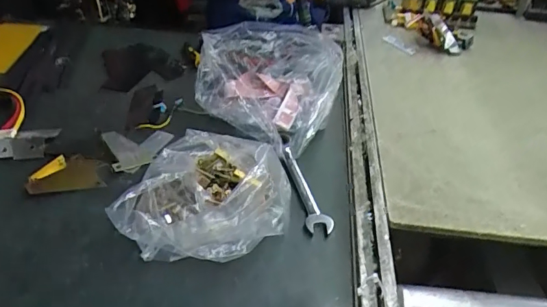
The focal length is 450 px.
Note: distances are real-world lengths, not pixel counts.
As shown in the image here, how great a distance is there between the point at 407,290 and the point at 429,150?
25.6 cm

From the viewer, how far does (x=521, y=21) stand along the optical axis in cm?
114.8

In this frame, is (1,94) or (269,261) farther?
(1,94)

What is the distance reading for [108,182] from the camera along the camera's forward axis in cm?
60.1

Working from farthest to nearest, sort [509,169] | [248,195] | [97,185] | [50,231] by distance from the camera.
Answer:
[509,169], [97,185], [50,231], [248,195]

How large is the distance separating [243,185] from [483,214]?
1.063 feet

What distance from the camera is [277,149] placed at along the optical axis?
627mm

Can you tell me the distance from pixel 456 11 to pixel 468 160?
56.3 cm

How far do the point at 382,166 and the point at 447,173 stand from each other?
0.302ft

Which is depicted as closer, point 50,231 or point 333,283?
point 333,283

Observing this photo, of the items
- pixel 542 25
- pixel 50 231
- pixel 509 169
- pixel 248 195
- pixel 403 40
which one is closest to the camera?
pixel 248 195

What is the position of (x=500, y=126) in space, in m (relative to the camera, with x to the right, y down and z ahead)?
(0.371, -0.044, 0.738)

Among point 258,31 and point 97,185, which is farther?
point 258,31

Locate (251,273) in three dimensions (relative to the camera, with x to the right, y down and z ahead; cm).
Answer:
(-2.3, 13.0, 48.9)

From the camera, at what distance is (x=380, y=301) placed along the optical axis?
0.482 m

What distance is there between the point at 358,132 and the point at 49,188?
0.451m

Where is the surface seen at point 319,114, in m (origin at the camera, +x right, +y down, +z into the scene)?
(0.065, -0.056, 0.639)

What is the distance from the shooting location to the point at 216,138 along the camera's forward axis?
570mm

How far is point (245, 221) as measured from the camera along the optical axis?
18.33 inches

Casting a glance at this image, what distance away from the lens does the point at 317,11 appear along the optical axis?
48.04 inches

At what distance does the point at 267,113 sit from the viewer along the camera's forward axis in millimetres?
654

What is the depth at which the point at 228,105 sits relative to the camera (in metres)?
0.673

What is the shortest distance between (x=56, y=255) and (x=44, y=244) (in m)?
0.025
